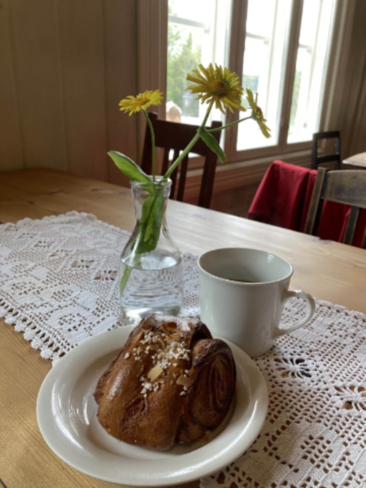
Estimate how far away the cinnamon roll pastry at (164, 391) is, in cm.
30.2
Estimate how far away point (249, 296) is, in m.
0.404
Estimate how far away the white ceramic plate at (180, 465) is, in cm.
29.3
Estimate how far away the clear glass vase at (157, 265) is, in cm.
47.0
